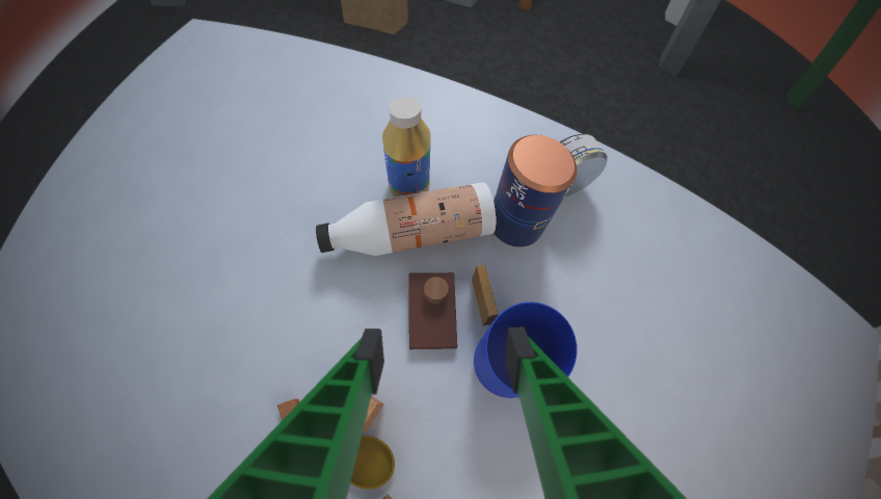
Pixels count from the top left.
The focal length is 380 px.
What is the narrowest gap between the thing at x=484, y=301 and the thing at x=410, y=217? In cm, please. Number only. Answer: 3.8
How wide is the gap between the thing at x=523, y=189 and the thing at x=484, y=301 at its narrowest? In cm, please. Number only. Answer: 5.0
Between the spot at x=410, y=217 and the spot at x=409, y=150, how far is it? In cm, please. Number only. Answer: 6.6
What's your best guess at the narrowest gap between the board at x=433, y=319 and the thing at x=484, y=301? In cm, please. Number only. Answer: 1.9
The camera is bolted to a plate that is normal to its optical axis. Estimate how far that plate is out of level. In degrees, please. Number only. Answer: 24
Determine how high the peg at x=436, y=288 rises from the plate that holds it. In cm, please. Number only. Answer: 1.5
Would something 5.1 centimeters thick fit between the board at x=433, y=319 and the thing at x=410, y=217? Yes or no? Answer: no
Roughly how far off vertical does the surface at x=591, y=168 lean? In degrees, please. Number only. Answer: 0
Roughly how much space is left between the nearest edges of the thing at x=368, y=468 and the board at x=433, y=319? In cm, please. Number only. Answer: 9.5
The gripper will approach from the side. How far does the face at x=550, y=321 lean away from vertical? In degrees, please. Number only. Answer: 0
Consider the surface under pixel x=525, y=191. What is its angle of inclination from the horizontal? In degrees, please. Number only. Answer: 89
